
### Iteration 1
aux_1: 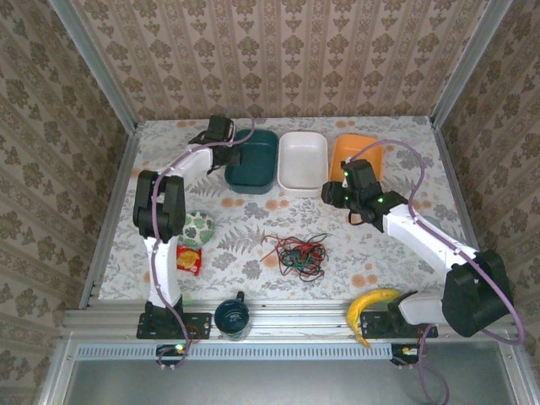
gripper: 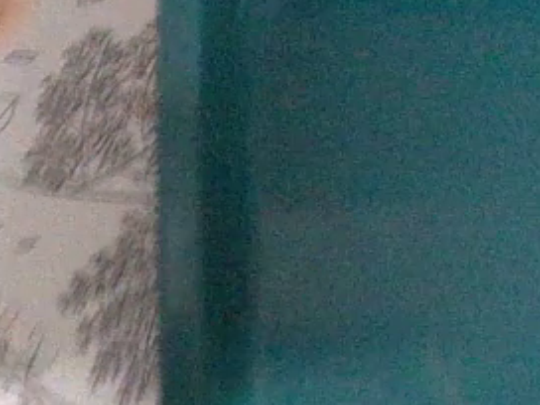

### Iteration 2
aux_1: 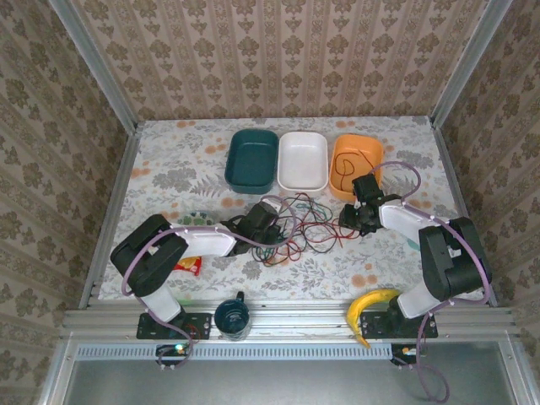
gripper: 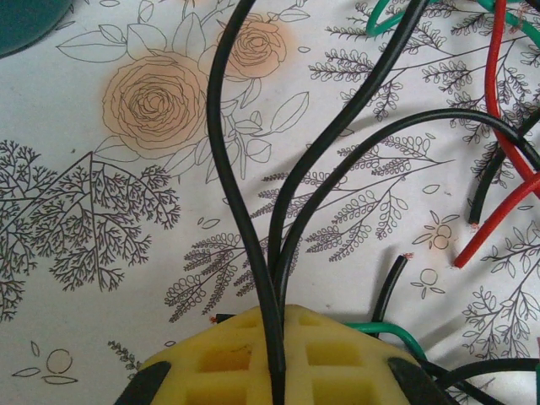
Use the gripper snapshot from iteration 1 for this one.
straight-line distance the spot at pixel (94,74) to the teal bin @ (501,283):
3.9 inches.
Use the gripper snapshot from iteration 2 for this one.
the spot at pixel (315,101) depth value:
4.8 inches.
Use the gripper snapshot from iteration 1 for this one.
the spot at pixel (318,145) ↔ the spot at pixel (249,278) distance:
1.3 inches.
